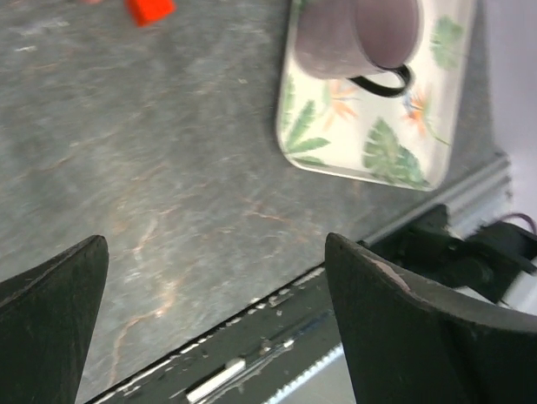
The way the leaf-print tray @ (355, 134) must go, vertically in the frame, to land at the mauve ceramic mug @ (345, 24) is up.
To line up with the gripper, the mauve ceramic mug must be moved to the left in this image.
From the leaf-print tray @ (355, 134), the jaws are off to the left as seen in the photo.
